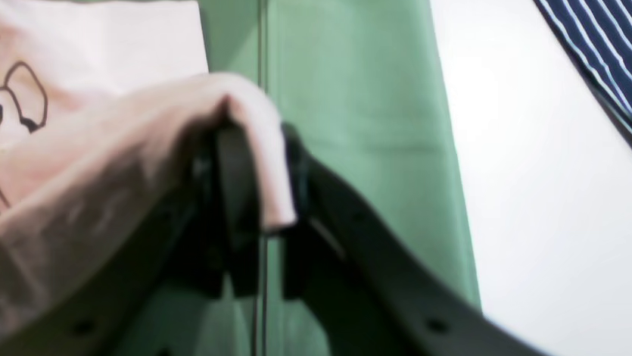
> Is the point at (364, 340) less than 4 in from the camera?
yes
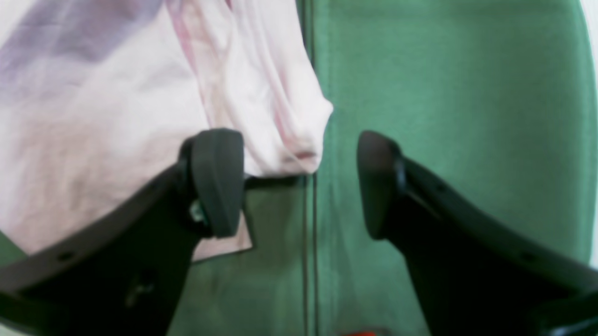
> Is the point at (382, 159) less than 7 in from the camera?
yes
